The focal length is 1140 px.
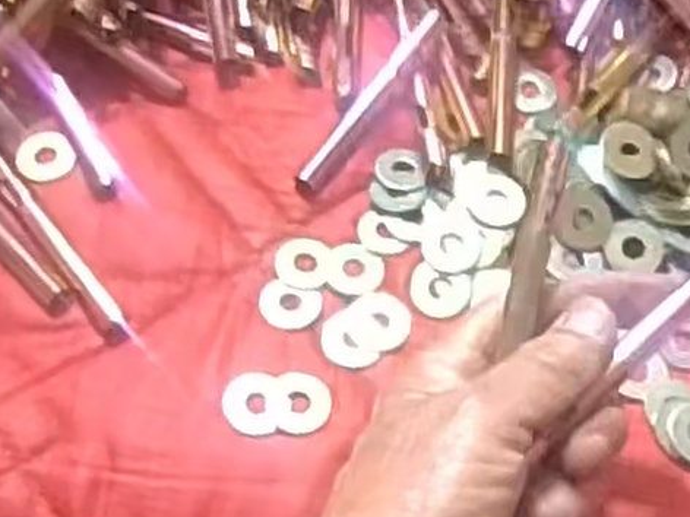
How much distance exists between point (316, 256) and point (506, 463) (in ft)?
0.493

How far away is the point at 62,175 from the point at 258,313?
94mm

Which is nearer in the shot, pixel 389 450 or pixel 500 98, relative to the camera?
pixel 389 450

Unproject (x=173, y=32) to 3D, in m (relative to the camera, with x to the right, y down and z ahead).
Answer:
(-0.069, -0.092, 0.465)

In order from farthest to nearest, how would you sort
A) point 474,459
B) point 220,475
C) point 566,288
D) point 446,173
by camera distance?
point 446,173 > point 220,475 > point 566,288 > point 474,459

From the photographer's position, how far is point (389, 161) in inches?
17.32

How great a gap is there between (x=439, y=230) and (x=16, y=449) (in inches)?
6.46

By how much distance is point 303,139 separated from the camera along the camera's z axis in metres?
0.447

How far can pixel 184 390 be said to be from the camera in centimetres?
39.1

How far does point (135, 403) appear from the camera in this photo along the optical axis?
0.389 metres

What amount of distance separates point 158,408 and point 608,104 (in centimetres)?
20.5

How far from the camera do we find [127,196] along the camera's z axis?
43.3cm

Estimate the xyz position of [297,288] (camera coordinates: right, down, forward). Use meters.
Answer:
(-0.017, 0.011, 0.414)

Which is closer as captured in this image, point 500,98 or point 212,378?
point 212,378

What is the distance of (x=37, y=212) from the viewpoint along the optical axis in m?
0.424

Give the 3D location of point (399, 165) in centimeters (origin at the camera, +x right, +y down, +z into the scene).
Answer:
(2.1, -3.6, 43.9)

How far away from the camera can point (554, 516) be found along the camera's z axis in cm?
31.4

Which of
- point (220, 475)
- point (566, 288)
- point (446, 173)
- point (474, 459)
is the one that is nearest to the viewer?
point (474, 459)

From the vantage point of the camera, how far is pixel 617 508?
1.219 ft

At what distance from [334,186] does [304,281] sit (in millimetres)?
41

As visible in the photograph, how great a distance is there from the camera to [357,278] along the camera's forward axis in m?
0.415

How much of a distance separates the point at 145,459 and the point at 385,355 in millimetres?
87

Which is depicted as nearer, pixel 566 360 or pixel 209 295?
pixel 566 360
